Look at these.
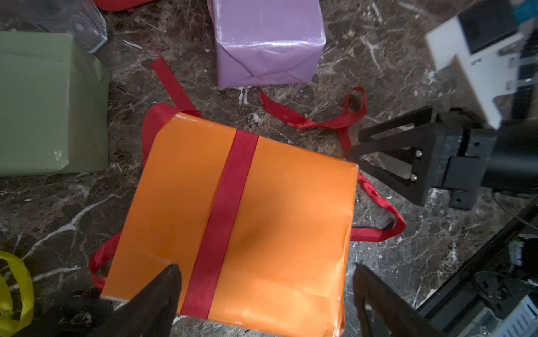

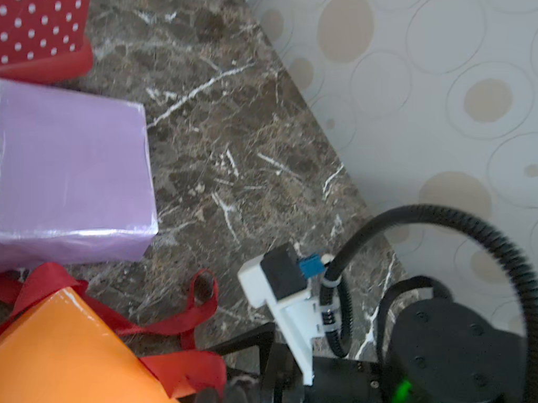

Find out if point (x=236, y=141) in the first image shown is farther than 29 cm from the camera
no
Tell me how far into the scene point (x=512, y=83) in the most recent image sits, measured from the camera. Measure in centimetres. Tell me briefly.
54.6 cm or so.
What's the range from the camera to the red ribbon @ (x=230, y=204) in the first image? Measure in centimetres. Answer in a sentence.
The depth is 14.8 cm.
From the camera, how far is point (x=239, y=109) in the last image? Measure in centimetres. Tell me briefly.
Depth: 54.4 cm.
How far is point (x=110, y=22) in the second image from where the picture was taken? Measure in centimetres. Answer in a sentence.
I'd say 45.2 cm.
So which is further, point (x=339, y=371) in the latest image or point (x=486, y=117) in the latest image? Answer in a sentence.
The more distant is point (x=486, y=117) in the latest image.
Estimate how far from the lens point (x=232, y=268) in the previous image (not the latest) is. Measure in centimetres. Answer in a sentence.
That's 14.1 cm.
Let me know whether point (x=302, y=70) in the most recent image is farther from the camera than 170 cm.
no
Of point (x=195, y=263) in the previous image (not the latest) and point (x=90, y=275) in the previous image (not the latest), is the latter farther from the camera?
yes
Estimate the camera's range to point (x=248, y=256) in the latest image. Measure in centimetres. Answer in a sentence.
Point (x=248, y=256) in the latest image sits about 44.8 cm away.
